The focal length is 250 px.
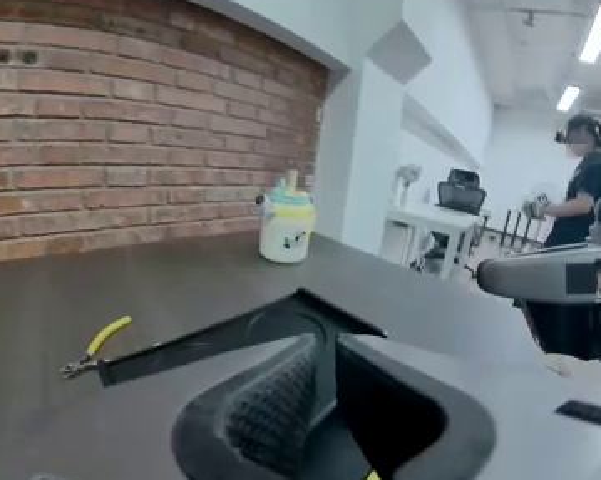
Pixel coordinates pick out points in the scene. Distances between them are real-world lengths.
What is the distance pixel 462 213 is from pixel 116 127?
250.2cm

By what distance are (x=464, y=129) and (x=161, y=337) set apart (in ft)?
10.95

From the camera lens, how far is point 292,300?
31.7 centimetres

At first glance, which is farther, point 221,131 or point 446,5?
point 446,5

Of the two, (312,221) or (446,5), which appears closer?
(312,221)

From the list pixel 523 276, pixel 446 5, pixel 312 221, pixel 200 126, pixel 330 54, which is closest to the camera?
pixel 523 276

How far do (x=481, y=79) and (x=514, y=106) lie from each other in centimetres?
215.1

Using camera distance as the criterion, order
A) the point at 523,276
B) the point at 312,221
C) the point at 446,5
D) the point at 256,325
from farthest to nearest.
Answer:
the point at 446,5 > the point at 312,221 > the point at 256,325 > the point at 523,276

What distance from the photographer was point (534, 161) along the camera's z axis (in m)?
3.74

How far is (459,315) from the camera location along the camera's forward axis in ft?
1.43

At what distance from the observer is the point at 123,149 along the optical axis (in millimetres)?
584

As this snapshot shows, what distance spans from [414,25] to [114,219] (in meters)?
1.29

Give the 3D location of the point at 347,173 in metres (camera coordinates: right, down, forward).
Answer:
(0.195, -0.280, 1.015)

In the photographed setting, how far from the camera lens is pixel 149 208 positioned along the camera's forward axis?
68.7 cm

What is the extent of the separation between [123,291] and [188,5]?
0.78m

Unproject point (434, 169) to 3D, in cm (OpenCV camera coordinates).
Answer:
(140.0, -72.5, 236.2)

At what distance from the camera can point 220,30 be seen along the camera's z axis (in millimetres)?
627

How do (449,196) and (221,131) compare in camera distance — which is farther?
(449,196)

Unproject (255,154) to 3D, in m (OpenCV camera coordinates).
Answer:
(-0.168, -0.310, 0.885)

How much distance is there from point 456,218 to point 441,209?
338mm

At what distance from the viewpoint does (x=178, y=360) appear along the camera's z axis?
203 millimetres

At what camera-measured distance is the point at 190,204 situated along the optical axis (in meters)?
0.77

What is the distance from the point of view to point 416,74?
41.26 inches
